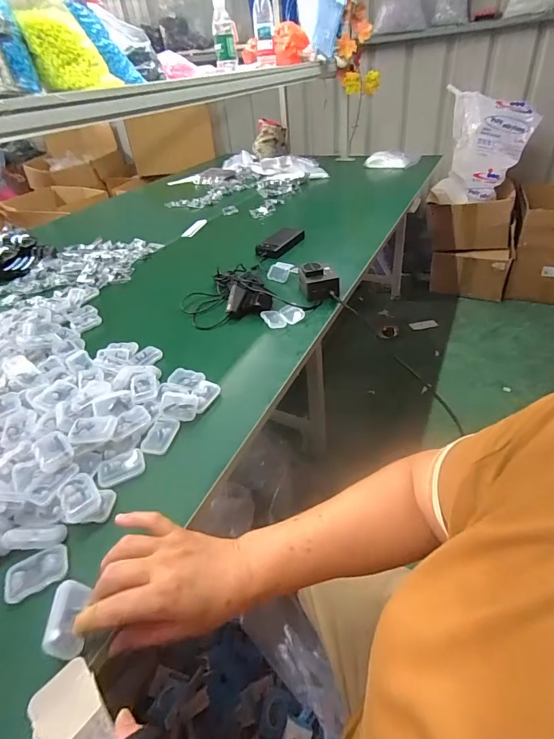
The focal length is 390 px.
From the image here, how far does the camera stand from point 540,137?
1.627 meters

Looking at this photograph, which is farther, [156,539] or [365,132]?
[365,132]

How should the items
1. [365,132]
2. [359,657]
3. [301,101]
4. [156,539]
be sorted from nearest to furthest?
[156,539], [359,657], [301,101], [365,132]

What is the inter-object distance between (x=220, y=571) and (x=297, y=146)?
1841 millimetres

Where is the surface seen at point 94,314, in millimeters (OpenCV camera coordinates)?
(-377, -122, 805)

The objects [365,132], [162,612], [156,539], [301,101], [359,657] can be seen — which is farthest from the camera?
[365,132]

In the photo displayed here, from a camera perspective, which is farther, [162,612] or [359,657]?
[359,657]

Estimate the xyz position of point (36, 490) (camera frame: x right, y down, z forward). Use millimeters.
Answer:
(-280, 135, 483)

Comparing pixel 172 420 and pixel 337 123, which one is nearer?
pixel 172 420

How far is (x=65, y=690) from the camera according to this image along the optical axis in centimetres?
32.5

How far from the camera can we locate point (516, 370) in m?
1.562

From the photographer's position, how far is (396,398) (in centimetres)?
154.4

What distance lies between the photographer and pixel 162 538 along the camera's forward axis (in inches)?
16.51

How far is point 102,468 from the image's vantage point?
1.713 feet

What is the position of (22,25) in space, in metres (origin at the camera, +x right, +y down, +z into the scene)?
(-0.449, -0.607, 0.611)

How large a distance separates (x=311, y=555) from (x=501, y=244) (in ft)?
6.057

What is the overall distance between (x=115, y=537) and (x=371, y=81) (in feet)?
5.564

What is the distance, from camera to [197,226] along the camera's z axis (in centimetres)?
118.6

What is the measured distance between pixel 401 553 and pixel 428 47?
2.124m

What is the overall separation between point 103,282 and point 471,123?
173.4 cm

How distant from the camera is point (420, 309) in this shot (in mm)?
1942

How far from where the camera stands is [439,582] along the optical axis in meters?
0.265

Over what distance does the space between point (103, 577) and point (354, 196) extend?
1.636 metres
